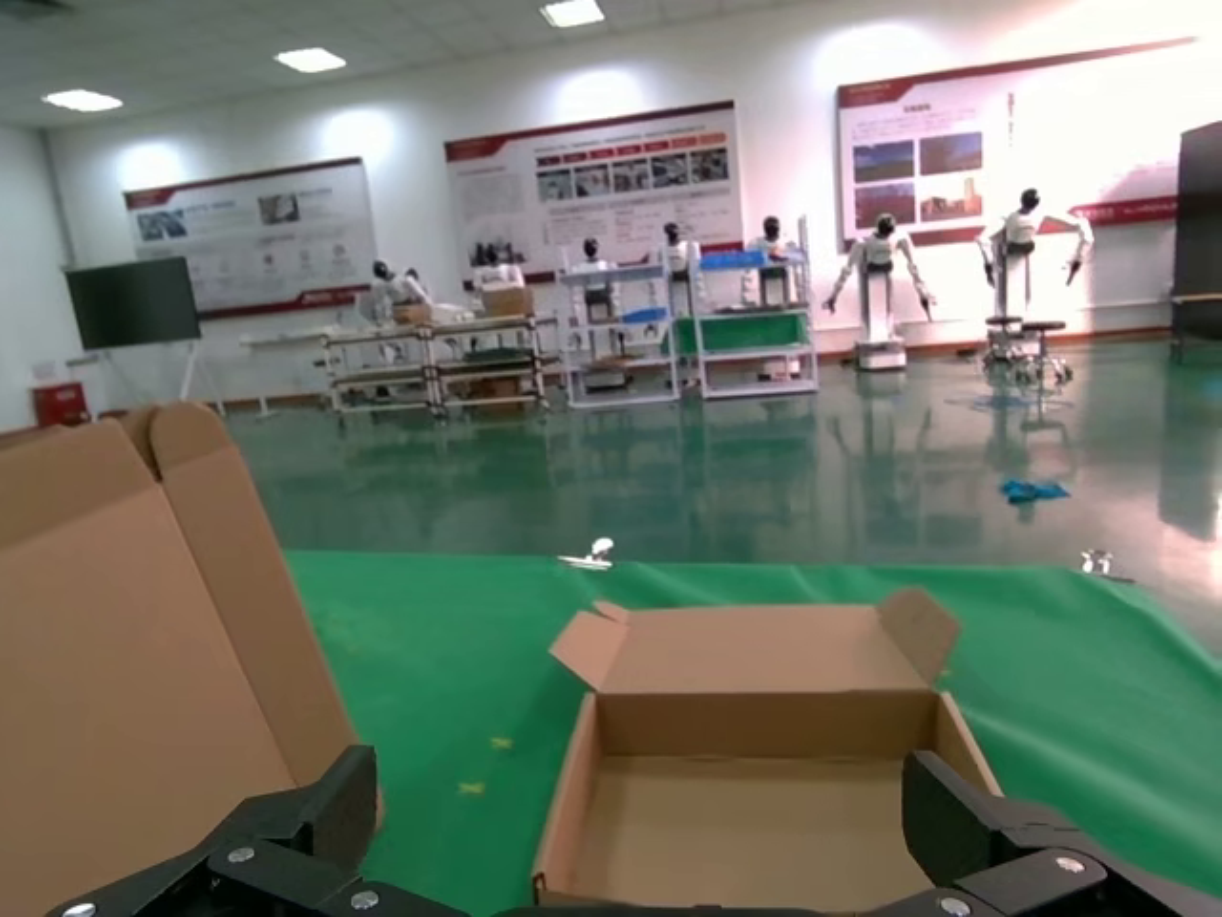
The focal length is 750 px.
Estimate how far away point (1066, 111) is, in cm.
513.0
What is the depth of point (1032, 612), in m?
0.681
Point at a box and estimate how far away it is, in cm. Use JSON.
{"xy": [745, 736], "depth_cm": 51.5}
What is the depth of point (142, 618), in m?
0.376
